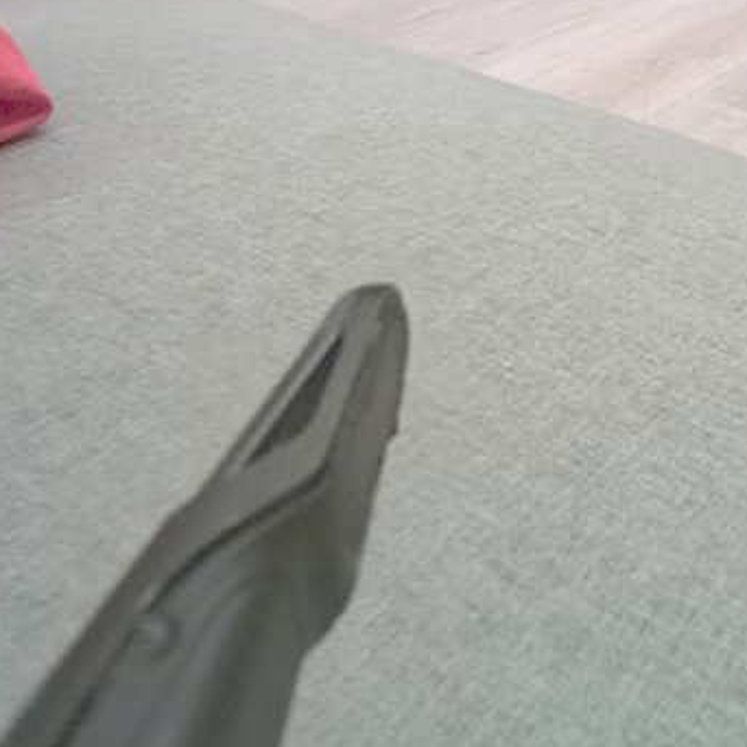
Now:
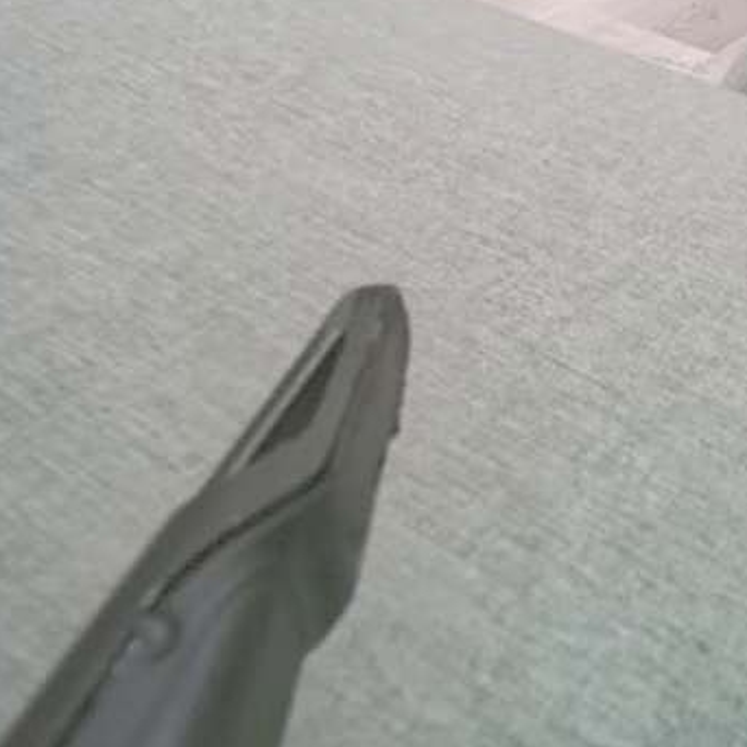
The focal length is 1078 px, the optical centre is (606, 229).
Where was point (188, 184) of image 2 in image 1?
[599, 320]
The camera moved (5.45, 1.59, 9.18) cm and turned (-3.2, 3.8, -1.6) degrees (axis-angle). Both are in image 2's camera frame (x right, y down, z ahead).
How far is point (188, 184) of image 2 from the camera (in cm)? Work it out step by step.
Match in image 1: (599, 320)
Lens distortion: small
Corrected for the turn = (599, 320) rotated by (3.2, -3.8, 1.6) degrees = (526, 259)
Parallax in x = 526 - 188 = 338 px
Pixels from centre = 526 - 606 = -80 px
Depth = (focal length × move right - pixels from centre × move ahead) / parallax = (1078 × 5.45 - (-80) × 9.18) / 338 = (5875.1 - (-734.4)) / 338 = 6609.5 / 338 = 19.6 cm
